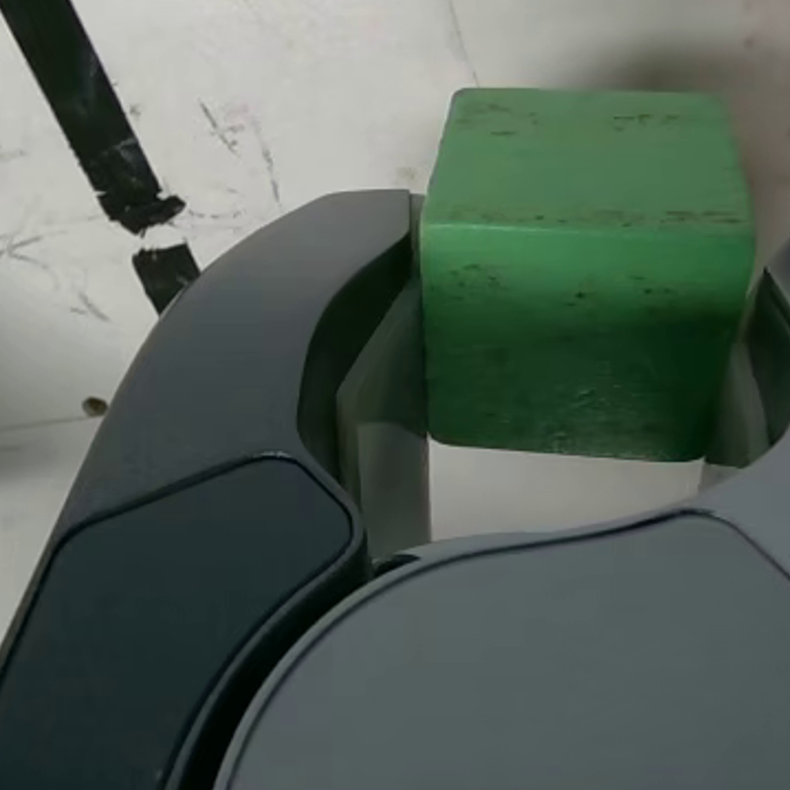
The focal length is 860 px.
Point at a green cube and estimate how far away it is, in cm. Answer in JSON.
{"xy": [590, 278], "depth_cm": 9.8}
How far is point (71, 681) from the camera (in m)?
0.060
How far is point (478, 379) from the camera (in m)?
0.109
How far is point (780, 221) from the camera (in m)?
0.215
